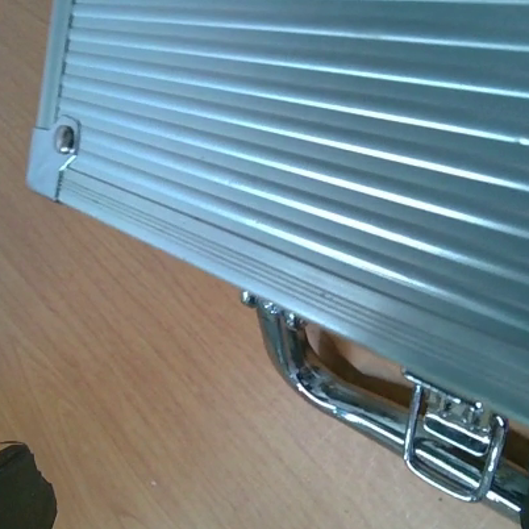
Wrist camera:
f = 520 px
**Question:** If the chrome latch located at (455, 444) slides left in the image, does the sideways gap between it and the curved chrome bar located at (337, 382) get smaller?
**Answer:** yes

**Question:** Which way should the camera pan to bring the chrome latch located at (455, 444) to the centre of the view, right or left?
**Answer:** right

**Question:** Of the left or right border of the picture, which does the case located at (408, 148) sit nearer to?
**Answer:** right

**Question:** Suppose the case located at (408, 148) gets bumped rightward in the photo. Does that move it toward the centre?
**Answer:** no

